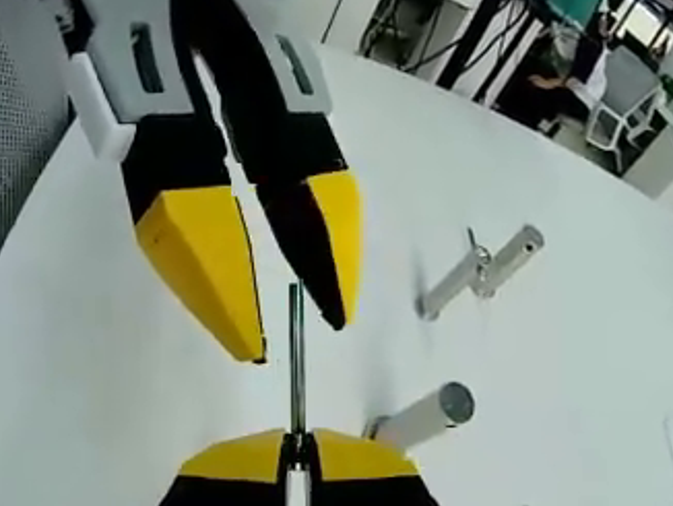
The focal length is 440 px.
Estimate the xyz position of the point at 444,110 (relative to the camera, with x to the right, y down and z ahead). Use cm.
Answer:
(13.5, -17.0, 50.1)

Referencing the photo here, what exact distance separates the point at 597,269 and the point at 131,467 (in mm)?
477

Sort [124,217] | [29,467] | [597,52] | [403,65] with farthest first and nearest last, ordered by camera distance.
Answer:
[403,65], [597,52], [124,217], [29,467]

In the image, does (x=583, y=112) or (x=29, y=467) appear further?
(x=583, y=112)

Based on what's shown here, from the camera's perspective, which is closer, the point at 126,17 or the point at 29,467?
the point at 126,17

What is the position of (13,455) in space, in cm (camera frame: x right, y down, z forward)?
(-13.5, 9.1, 13.6)

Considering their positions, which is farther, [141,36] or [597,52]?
[597,52]

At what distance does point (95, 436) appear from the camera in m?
0.160

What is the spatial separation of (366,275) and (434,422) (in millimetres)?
127

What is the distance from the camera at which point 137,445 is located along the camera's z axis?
0.166m

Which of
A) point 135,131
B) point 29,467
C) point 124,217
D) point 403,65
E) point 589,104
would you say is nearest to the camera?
point 135,131

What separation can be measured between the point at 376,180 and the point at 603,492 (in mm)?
316

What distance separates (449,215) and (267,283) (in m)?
0.185

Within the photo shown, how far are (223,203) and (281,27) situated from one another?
0.257 ft

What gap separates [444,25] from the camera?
1865 millimetres

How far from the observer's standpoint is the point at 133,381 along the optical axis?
0.183 metres

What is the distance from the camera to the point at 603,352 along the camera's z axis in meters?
0.350

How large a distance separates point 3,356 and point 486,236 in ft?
1.190

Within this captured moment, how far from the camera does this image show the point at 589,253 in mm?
446

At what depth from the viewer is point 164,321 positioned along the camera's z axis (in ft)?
0.684

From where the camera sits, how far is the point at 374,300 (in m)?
0.275

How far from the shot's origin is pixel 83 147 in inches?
9.94

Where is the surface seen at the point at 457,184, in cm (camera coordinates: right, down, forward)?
(11.6, -6.3, 40.3)
